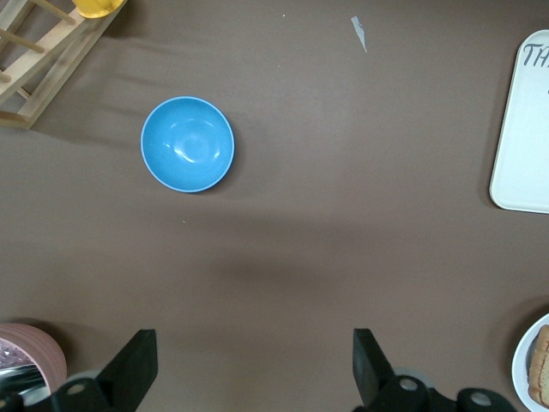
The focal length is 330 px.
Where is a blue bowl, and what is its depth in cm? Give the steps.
Location: (187, 139)
Edges: (187, 96), (187, 191)
Apparent size = 191 - 96 = 95 px
Real size: about 13.7 cm
Depth = focal length * real size / apparent size = 330 * 13.7 / 95 = 47.6 cm
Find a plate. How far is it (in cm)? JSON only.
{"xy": [519, 369], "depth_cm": 53.8}
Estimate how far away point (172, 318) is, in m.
0.568
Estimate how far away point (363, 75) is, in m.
0.498
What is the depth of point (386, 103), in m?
0.504
